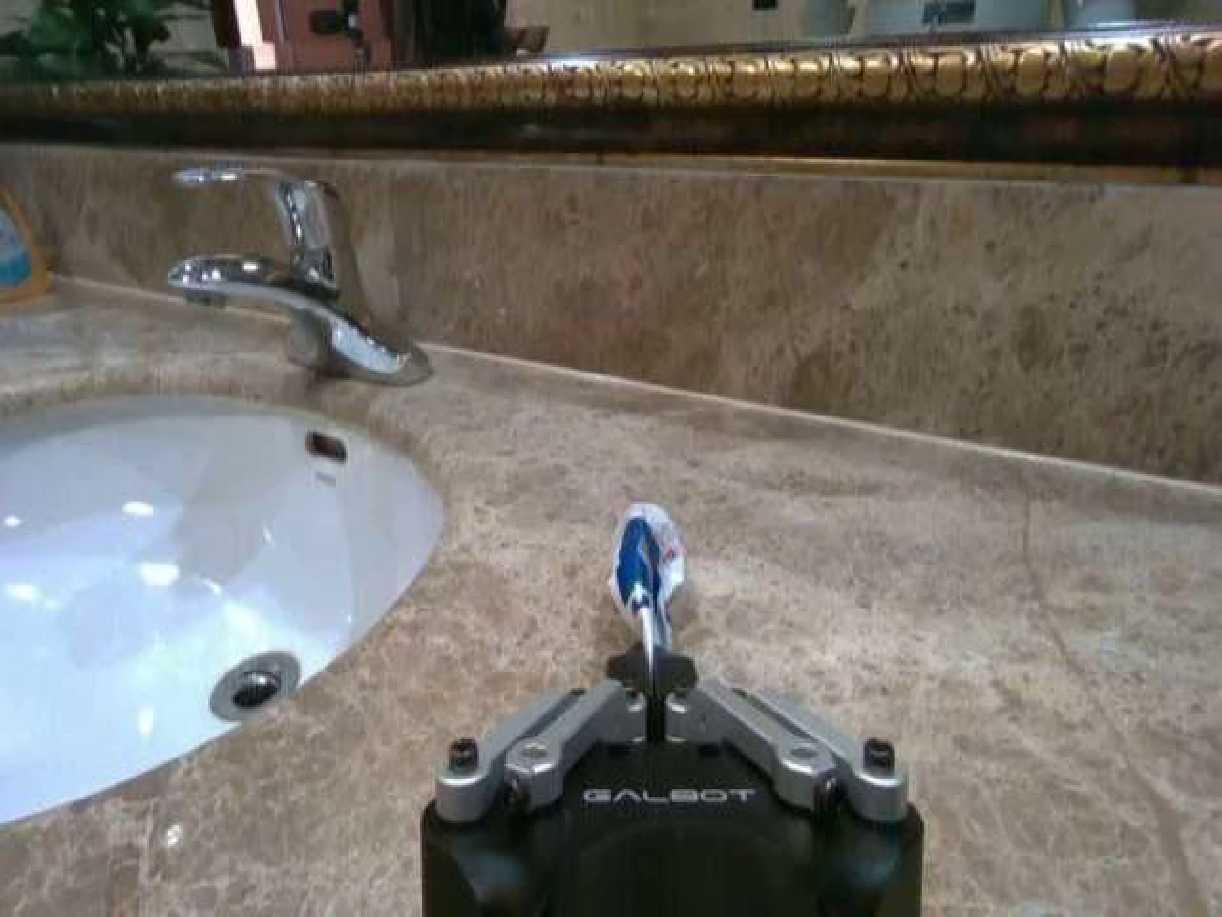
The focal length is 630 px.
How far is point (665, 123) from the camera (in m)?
0.432
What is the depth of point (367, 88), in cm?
52.7
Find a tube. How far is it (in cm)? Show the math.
Pixel: (640, 553)
Endpoints: (611, 590), (670, 599)
Size in the image = sqrt((670 - 611)**2 + (599 - 590)**2) = 60 px
Actual size ~ 2.3 cm
Depth = focal length * actual size / size in the image = 630 * 2.3 / 60 = 24.1 cm
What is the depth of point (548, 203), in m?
0.486
